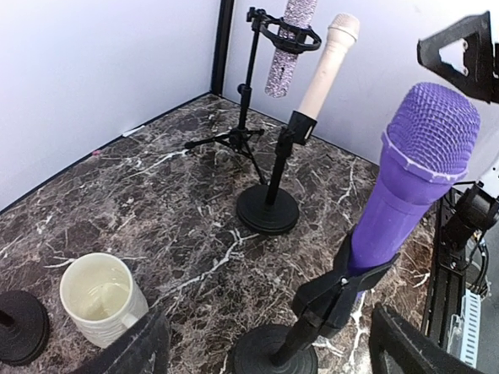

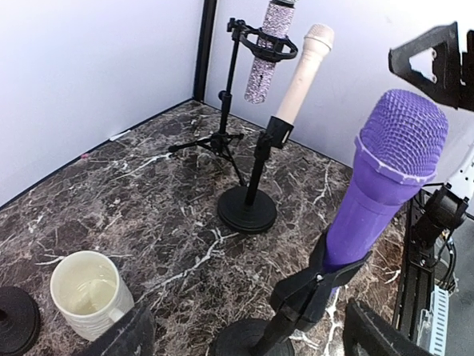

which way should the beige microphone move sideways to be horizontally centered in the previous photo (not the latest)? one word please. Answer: Left
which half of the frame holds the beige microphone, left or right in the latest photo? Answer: Right
